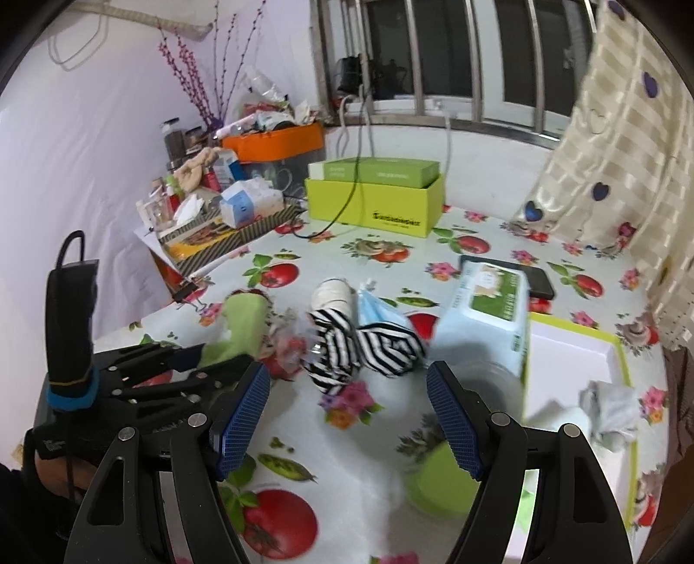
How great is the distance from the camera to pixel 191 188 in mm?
691

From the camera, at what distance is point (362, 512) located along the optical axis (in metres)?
0.16

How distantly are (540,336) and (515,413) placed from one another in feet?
0.54

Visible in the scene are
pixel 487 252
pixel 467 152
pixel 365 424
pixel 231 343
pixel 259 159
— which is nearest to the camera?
pixel 231 343

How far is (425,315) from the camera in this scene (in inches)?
12.78

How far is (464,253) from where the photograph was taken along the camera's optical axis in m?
0.43

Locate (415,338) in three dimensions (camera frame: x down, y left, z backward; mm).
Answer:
(43, -68, -255)

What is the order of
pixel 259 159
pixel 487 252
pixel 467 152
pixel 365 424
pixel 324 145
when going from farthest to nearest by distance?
1. pixel 324 145
2. pixel 259 159
3. pixel 467 152
4. pixel 487 252
5. pixel 365 424

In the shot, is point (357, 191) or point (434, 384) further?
point (357, 191)

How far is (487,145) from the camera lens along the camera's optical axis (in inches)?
17.70

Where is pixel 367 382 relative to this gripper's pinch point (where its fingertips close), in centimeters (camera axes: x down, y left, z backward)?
(5.2, -2.0, -13.1)

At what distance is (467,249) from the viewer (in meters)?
0.44

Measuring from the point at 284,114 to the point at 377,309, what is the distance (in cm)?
61.0

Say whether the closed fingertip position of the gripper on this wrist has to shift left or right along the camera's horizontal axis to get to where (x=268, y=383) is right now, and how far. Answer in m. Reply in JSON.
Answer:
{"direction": "left", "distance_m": 0.035}

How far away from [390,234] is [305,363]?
32.9cm

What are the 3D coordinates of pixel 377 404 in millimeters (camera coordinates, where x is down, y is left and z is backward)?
(105, -29, -238)

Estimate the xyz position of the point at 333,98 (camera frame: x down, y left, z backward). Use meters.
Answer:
(-0.557, 0.037, -0.609)

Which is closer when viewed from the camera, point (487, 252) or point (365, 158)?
point (487, 252)

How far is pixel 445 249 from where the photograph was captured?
0.45 meters

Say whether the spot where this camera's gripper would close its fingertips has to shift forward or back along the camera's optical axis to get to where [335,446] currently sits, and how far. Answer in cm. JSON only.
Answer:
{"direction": "forward", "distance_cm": 8.0}

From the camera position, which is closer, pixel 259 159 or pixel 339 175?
pixel 339 175

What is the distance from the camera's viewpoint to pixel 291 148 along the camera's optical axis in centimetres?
59.6

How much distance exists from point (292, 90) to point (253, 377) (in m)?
0.86

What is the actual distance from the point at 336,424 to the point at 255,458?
84mm

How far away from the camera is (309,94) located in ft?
2.02

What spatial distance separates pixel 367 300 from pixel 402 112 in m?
0.52

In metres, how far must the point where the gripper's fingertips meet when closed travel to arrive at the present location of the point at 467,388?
0.11
